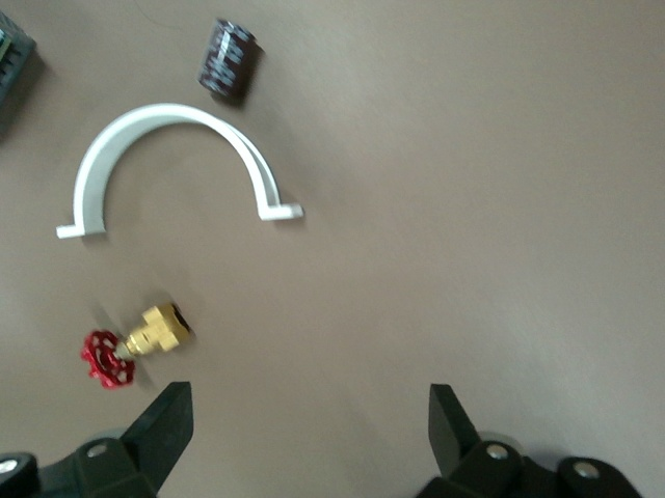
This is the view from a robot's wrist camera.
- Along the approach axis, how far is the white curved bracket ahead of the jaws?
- 155 mm in the pointing direction.
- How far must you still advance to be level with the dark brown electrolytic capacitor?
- 134 mm more.
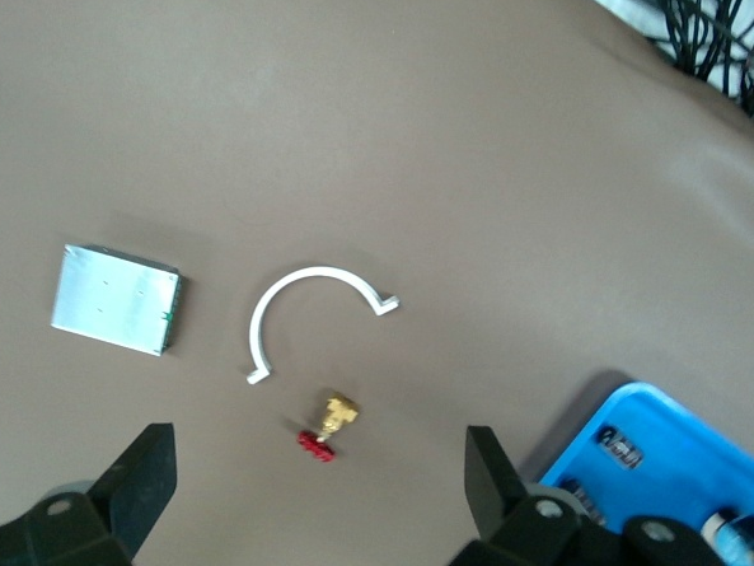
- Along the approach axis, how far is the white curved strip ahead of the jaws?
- 408 mm in the pointing direction.
